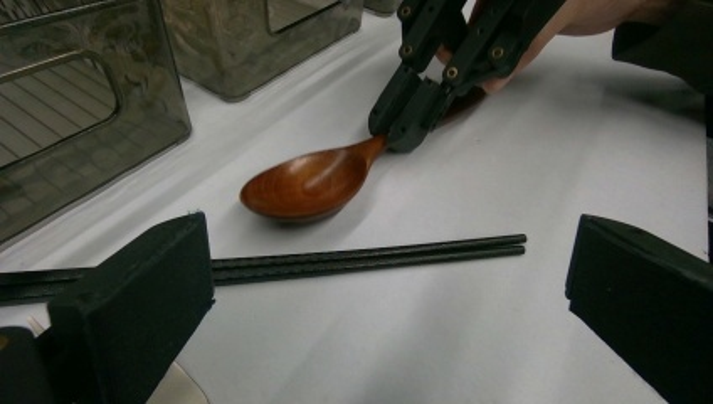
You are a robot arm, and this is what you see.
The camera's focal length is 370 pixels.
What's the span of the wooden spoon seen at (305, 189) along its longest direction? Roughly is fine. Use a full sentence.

Measured along its longest side, the wooden spoon seen at (305, 189) is about 0.06 meters.

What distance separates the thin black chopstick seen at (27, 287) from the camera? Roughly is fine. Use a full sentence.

The depth of the thin black chopstick seen at (27, 287) is 0.14 meters.

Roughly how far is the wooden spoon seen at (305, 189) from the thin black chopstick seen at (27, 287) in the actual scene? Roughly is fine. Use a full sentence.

The estimated distance from the thin black chopstick seen at (27, 287) to the wooden spoon seen at (305, 189) is 0.11 meters.

